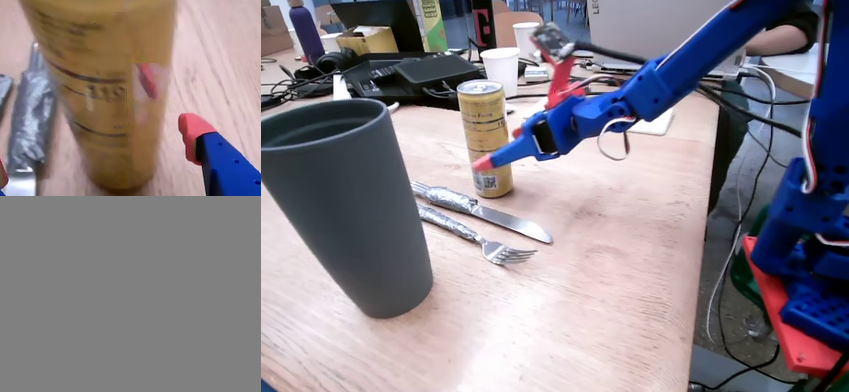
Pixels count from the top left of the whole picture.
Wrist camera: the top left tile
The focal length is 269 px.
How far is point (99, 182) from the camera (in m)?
0.19
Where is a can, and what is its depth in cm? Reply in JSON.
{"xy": [101, 47], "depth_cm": 9.9}
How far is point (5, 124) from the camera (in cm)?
23.0
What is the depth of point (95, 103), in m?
0.12
